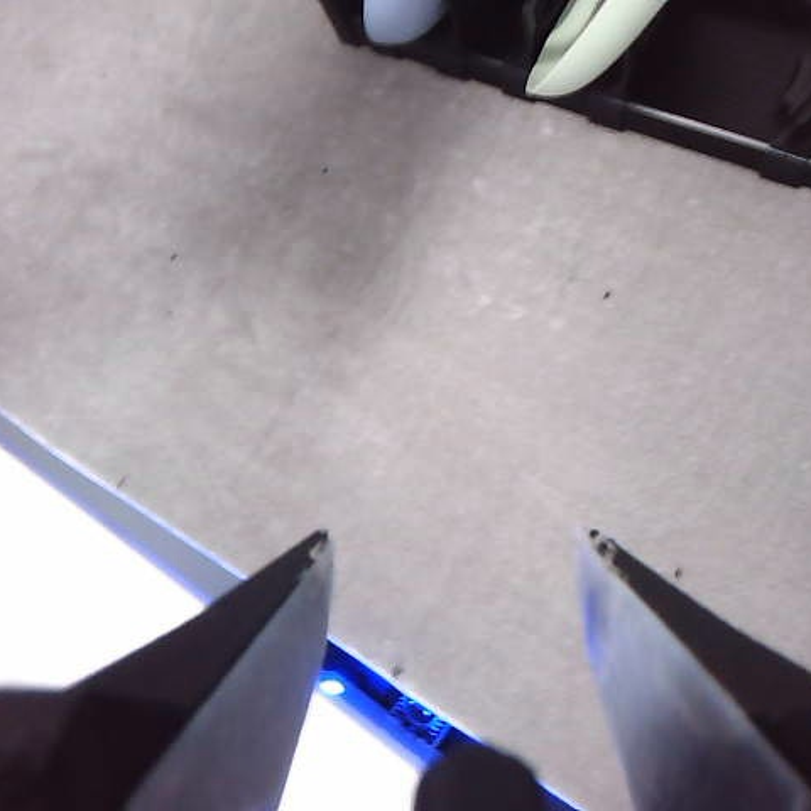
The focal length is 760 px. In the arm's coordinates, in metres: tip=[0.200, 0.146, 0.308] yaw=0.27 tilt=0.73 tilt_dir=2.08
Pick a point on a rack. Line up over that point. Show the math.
Rack: at (761, 100)
Spot straight below the gripper: (578, 632)
Offset right in the picture ≈ 0.122 m
Offset up in the picture ≈ 0.309 m
Picture right, in the arm's axes = (cos(yaw), sin(yaw)) = (cos(0.27), sin(0.27)) = (0.964, 0.267)
Picture up, in the arm's axes = (-sin(yaw), cos(yaw)) = (-0.267, 0.964)
Move = offset right × picture right + offset up × picture up = 0.122 × (0.964, 0.267) + 0.309 × (-0.267, 0.964) = (0.035, 0.330) m
Goal = tip + move = (0.200, 0.146) + (0.035, 0.330) = (0.235, 0.476) m
Distance to move = √(0.035² + 0.330²) = 0.332 m
Already lined up (within 0.02 m)? 0.332 ≥ 0.02, so no
